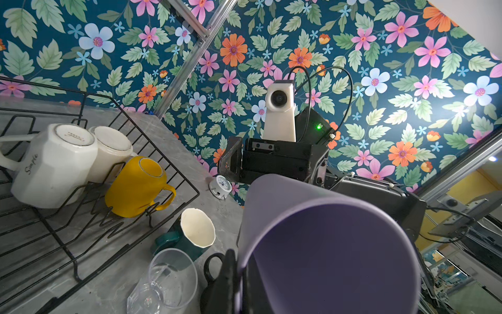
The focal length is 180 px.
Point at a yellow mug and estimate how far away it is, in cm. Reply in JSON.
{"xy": [138, 184], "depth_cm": 32.5}
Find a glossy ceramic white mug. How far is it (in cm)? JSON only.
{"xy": [115, 152], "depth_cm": 34.2}
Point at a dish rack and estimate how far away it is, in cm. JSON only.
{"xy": [53, 232], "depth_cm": 25.9}
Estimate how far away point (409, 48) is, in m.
0.599
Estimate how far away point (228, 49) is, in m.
0.749
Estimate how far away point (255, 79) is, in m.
0.741
